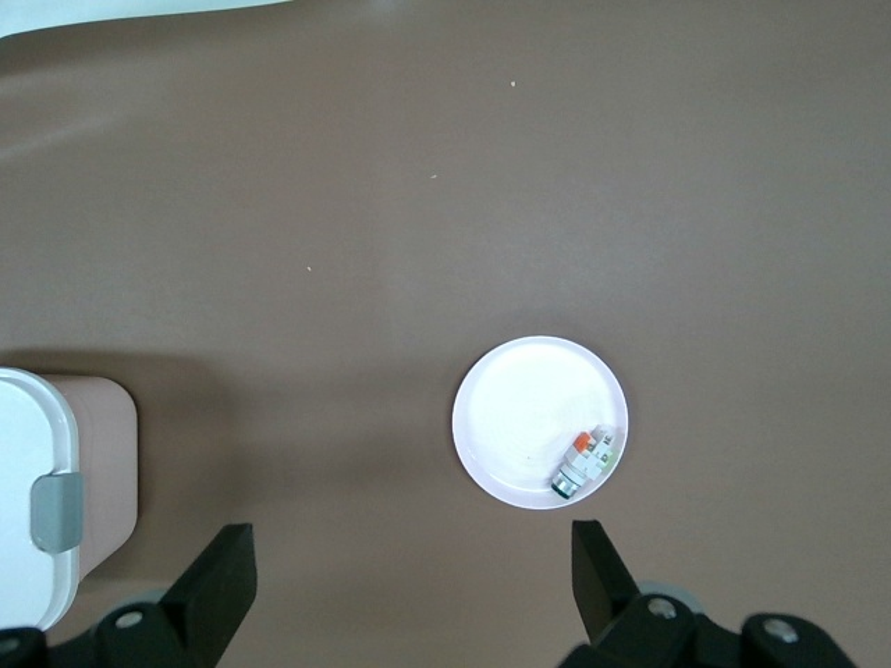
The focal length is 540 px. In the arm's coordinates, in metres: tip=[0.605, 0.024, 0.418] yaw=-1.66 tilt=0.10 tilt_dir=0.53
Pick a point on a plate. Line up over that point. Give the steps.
Plate: at (539, 390)
Spot straight below the gripper: (459, 379)
Gap right in the picture ≈ 0.087 m
Gap up in the picture ≈ -0.013 m
Picture right, in the arm's axes = (cos(yaw), sin(yaw)) = (cos(-1.66), sin(-1.66)) = (-0.089, -0.996)
Picture up, in the arm's axes = (-sin(yaw), cos(yaw)) = (0.996, -0.089)
Move = gap right · picture right + gap up · picture up = 0.087 · (-0.089, -0.996) + (-0.013) · (0.996, -0.089) = (-0.021, -0.085) m
New position = tip + move = (0.605, 0.024) + (-0.021, -0.085) = (0.584, -0.061) m
Length of the move = √((-0.021)² + (-0.085)²) = 0.088 m
Already lined up (within 0.02 m)? 0.088 ≥ 0.02, so no
